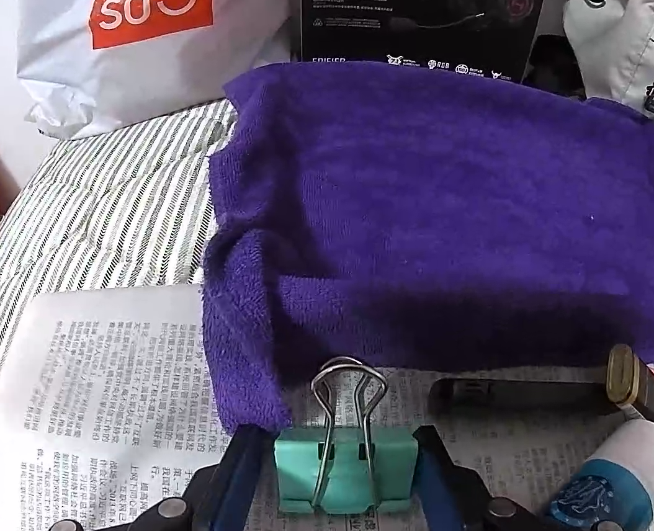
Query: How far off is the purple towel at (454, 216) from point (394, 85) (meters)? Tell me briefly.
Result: ~0.12 meters
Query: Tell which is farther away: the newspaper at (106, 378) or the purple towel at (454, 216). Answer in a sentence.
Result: The purple towel is the more distant one.
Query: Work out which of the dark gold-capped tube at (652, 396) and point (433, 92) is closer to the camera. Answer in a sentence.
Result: It's the dark gold-capped tube at (652, 396).
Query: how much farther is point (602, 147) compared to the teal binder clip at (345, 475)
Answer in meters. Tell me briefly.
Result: 0.15 meters more distance.
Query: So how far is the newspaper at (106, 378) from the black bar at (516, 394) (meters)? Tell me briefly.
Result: approx 0.15 meters
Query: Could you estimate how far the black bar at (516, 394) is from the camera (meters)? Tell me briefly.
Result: Roughly 0.11 meters from the viewpoint.
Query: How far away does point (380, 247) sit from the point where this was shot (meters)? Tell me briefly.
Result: 0.17 meters from the camera.
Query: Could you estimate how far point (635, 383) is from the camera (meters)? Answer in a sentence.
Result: I'd estimate 0.09 meters.
